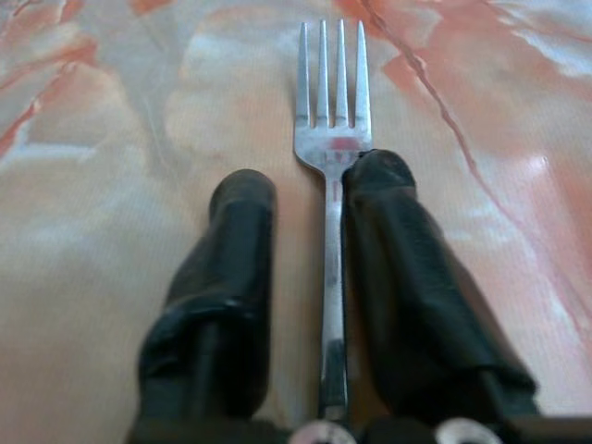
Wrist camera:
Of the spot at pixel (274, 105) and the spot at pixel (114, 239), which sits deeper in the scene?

spot at pixel (274, 105)

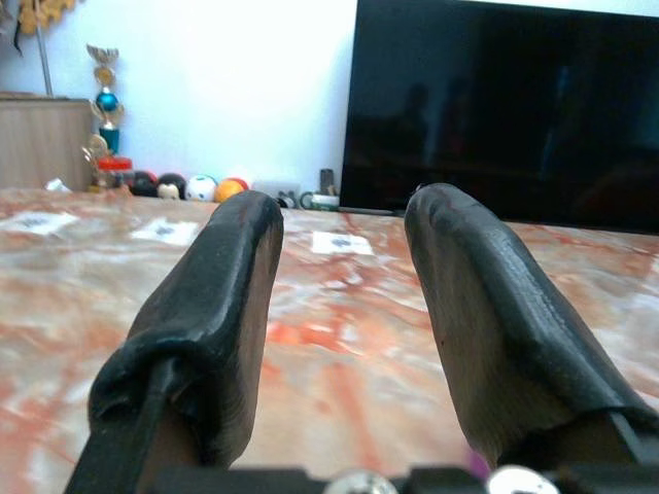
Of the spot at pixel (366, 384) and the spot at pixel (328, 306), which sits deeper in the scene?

spot at pixel (328, 306)

